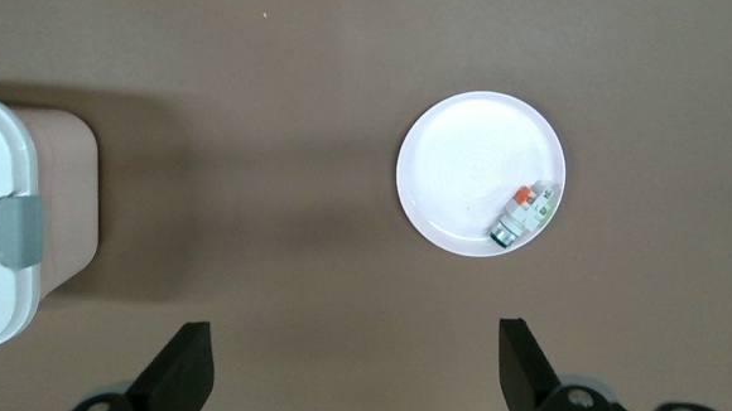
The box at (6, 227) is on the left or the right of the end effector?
Pretty sure it's left.
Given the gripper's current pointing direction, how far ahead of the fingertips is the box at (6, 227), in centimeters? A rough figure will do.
Roughly 26 centimeters ahead of the tips.
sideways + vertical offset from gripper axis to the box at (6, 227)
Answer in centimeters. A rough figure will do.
Move the gripper 32 centimeters left and 4 centimeters down.
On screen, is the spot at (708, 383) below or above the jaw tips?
The spot at (708, 383) appears below the jaw tips in the picture.
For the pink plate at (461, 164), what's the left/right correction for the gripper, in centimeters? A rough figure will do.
Something like 10 centimeters right.
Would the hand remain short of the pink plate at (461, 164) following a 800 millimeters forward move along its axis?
no
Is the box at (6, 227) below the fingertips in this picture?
No.
